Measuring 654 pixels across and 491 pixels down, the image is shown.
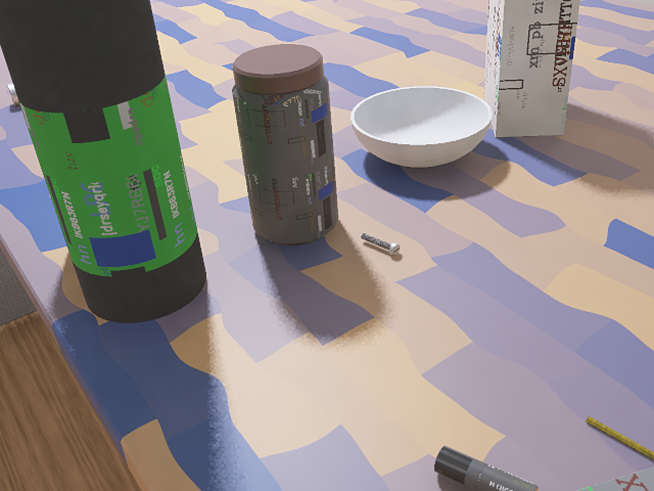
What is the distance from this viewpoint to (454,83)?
2.632 feet

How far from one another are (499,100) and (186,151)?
30.4 centimetres

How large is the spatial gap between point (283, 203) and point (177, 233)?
0.088 m

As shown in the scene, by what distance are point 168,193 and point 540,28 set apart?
1.198 feet

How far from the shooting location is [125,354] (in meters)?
0.466

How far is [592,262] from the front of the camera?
20.12 inches

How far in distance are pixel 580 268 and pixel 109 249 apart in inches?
12.68

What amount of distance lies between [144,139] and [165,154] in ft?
0.068

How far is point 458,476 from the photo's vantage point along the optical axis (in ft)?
1.176

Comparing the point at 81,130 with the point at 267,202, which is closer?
the point at 81,130

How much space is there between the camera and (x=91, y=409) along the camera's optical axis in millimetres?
1538

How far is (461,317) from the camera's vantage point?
47.2cm

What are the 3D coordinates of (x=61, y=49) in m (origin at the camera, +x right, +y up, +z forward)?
(-0.142, 0.105, 0.385)

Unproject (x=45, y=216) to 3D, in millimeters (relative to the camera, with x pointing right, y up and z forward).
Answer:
(-243, 25, 622)

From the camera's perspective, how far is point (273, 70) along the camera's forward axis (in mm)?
484

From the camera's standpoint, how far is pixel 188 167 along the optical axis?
67.9 centimetres

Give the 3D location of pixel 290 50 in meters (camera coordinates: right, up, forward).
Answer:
(-0.026, 0.139, 0.514)

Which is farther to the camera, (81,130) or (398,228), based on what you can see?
(398,228)

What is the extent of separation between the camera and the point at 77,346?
1.563 feet

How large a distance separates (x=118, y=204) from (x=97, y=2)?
120 millimetres
